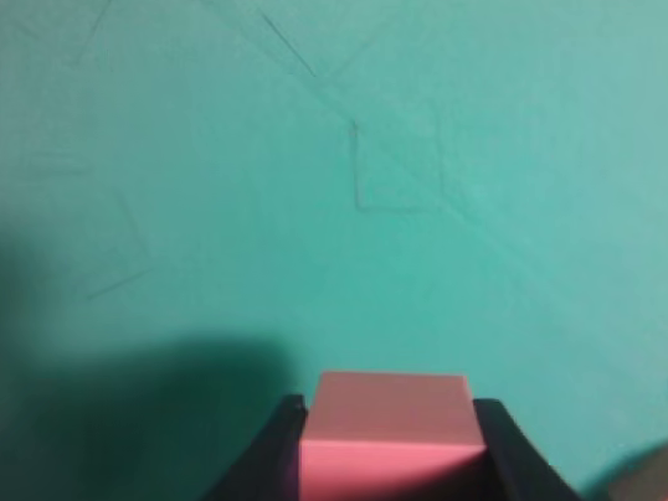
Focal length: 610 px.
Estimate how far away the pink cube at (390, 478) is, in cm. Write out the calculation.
Real size ≈ 2.9 cm
Edge pixels: (299, 478), (481, 478)
Size in the image = 481 − 299 = 182 px
Distance from the camera = focal length × real size / size in the image = 610 × 2.9 / 182 = 9.7 cm
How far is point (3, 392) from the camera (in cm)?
23.7
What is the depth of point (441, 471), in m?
0.099
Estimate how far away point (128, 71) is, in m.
0.219
